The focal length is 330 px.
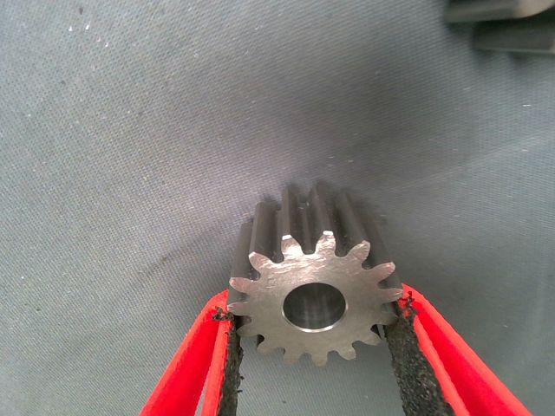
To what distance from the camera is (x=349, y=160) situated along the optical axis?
0.095 meters

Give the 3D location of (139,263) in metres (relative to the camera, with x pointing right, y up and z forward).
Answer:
(-0.047, -0.020, 0.108)

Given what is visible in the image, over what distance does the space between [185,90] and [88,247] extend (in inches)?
2.36

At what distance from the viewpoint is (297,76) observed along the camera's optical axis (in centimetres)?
8.4

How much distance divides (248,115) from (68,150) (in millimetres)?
51

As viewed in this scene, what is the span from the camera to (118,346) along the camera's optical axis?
12.4 cm

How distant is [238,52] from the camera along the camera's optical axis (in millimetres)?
81

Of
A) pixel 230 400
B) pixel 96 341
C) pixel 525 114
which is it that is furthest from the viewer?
pixel 96 341

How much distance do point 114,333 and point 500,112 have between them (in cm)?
14.5

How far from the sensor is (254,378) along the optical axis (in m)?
0.135

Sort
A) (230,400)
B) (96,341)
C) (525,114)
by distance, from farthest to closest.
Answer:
1. (96,341)
2. (525,114)
3. (230,400)

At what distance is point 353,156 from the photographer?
0.094m

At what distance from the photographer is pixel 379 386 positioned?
13.9 cm

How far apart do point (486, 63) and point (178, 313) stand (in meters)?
0.121

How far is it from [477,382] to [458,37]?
77 mm

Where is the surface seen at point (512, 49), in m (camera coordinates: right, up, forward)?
(0.048, 0.032, 0.069)

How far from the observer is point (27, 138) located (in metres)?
0.089

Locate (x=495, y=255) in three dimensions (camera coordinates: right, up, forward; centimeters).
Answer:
(7.1, -1.7, 11.0)

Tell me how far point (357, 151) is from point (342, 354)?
5.4 centimetres

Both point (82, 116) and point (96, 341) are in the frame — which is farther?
point (96, 341)

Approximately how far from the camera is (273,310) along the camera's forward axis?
7.8cm

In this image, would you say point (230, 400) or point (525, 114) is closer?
point (230, 400)
